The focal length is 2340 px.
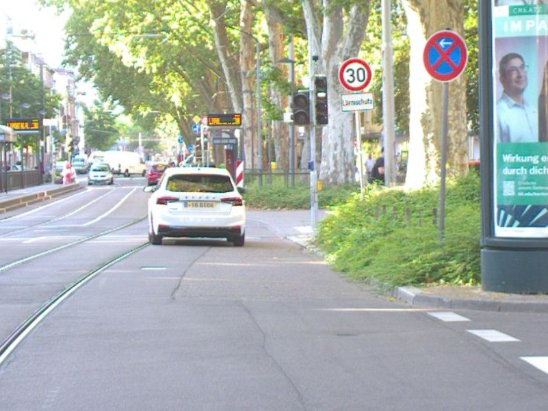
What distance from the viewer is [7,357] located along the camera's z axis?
1803 cm

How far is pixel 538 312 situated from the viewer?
76.0ft

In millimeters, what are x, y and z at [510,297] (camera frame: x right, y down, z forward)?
(2393, 923, 23823)

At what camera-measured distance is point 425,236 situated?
2947 cm

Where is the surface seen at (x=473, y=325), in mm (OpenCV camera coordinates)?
(1764, 1058, 20790)

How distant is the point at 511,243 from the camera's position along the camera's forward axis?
79.4ft

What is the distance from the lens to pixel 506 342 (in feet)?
61.0

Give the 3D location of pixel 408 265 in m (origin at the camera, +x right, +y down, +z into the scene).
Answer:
(1.60, 0.71, 27.85)

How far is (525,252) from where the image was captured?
951 inches

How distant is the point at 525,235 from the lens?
79.3ft

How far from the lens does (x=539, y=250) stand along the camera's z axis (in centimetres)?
2412

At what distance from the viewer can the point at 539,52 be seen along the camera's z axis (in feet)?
79.0
